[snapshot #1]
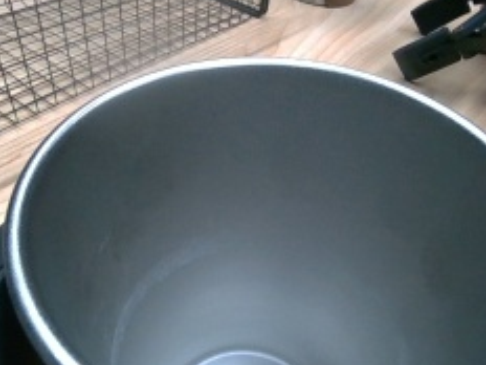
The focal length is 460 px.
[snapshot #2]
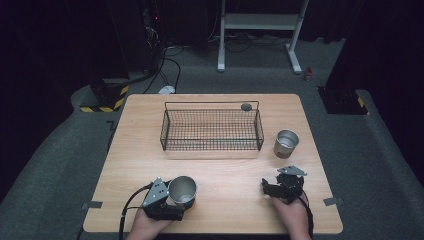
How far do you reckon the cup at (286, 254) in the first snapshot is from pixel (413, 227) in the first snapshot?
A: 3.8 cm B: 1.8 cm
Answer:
A
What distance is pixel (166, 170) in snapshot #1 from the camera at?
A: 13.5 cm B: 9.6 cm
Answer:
B
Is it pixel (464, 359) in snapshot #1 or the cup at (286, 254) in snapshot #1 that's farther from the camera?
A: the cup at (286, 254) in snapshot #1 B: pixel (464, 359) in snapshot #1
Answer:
A
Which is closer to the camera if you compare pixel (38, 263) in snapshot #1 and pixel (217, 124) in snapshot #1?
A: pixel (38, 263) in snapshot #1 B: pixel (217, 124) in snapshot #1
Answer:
A
